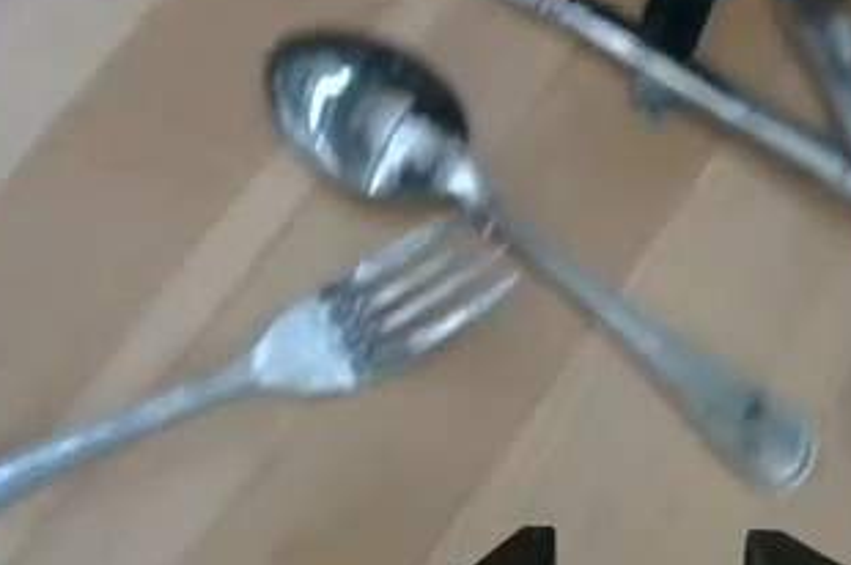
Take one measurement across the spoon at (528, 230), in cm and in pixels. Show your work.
Physical size ≈ 17.7 cm
Opposite edges: (278, 50), (814, 437)
Size in the image = sqrt((814 - 278)^2 + (437 - 50)^2) = 661 px
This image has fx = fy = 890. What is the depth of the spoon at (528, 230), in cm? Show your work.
Distance from the camera = focal length * physical size / size in the image = 890 * 17.7 / 661 = 23.8 cm
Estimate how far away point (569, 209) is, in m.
0.24
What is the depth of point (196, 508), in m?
0.22
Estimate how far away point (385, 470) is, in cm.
22.8
